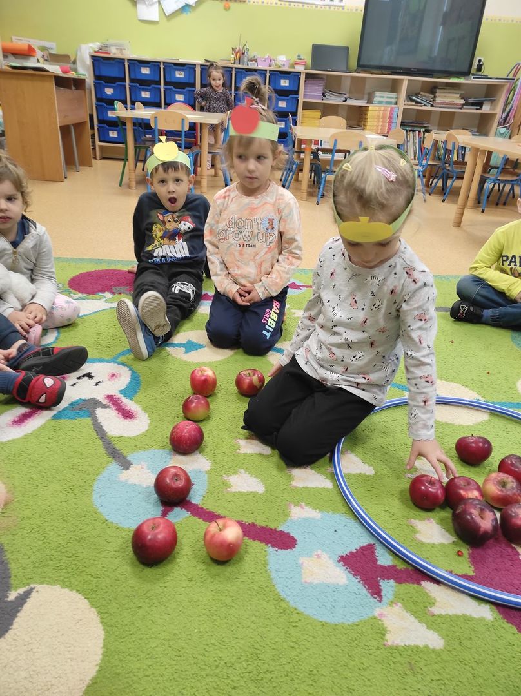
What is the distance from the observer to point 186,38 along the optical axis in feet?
22.0

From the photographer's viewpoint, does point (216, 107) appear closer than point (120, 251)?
No

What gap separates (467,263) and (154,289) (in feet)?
7.90

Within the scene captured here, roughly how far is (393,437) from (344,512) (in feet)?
1.33

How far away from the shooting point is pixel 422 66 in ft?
21.4

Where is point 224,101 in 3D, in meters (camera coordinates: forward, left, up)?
(6.34, 0.47, 3.22)

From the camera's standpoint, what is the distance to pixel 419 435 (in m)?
1.30

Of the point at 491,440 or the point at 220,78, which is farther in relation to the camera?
the point at 220,78

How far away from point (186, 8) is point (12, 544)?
24.4ft

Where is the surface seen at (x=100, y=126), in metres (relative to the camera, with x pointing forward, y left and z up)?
(6.88, 2.26, 3.14)

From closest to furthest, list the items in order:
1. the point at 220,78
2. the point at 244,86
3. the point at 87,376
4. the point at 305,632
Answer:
the point at 305,632 → the point at 87,376 → the point at 244,86 → the point at 220,78

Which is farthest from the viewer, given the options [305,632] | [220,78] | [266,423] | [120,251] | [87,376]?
[220,78]

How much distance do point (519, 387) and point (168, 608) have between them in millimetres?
1601

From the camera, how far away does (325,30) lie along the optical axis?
6641 mm

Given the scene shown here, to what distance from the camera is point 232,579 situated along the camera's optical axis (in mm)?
1064

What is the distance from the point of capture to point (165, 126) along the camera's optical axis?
15.0 feet

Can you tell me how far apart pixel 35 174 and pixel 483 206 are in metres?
4.94

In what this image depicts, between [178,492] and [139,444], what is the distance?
0.29 meters

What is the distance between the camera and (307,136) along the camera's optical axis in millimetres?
4727

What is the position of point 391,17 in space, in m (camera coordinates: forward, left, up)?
(6.30, -1.70, 4.29)

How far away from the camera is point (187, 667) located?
89 cm

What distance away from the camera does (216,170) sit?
6.31 meters

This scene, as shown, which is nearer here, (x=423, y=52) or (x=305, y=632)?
(x=305, y=632)
